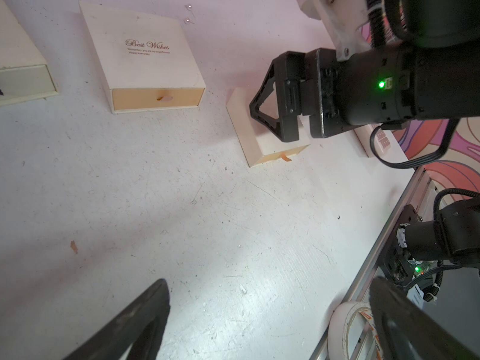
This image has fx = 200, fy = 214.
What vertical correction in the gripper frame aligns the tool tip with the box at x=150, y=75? 8.2 cm up
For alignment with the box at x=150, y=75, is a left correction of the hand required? yep
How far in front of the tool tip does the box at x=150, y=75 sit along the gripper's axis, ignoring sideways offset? around 15.6 cm
